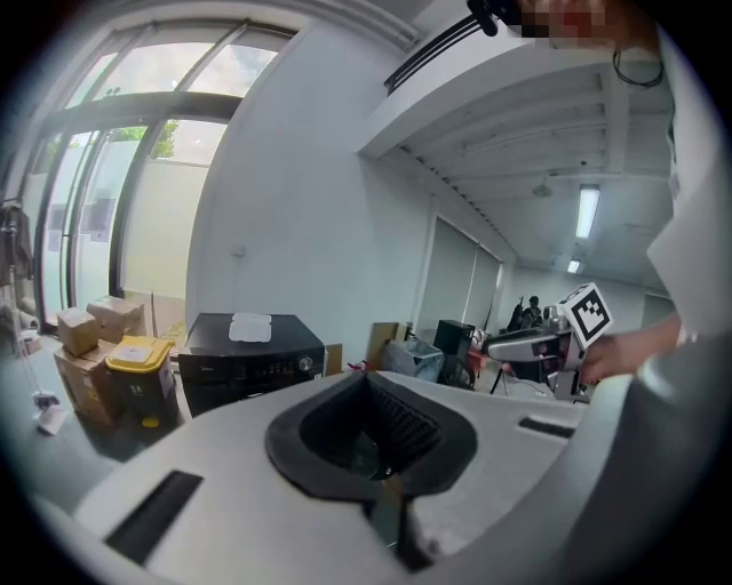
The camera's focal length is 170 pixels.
- what depth is the machine at (247, 361) at
Reply in plain English.
- The depth is 0.55 m.
- what depth is the point at (480, 202) at
Reply in plain English.
- The depth is 2.36 m.
- what depth is the point at (395, 355) at
Reply in plain English.
- The depth is 1.85 m.
